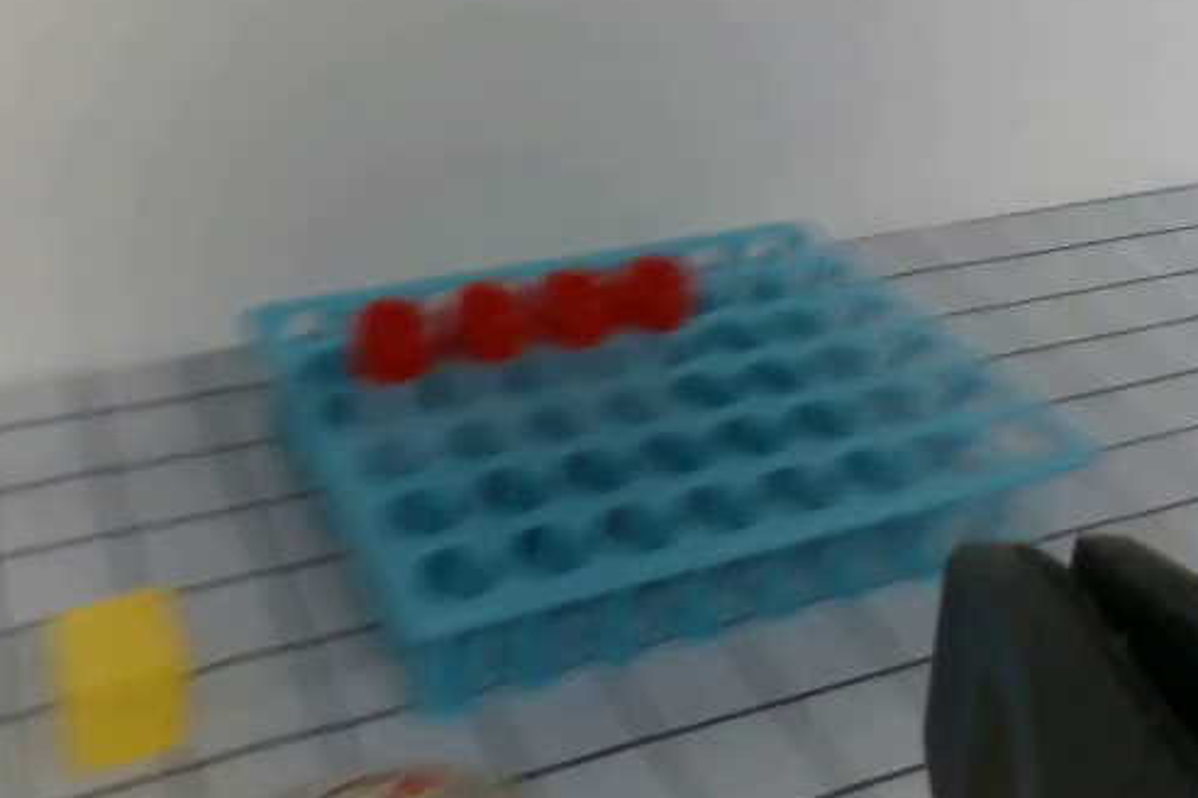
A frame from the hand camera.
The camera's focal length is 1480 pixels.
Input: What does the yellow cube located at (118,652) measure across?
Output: approximately 0.041 m
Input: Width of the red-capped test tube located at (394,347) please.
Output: approximately 0.026 m
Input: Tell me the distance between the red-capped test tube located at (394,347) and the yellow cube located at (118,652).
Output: approximately 0.130 m
